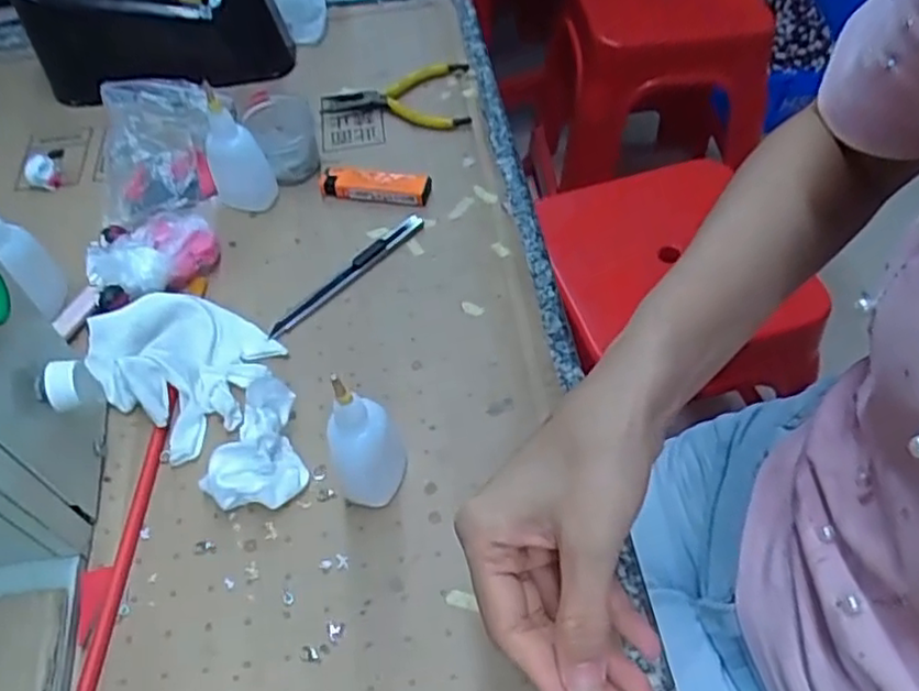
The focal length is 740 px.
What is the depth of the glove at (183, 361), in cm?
44.9
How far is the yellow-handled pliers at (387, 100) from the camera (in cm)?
59.3
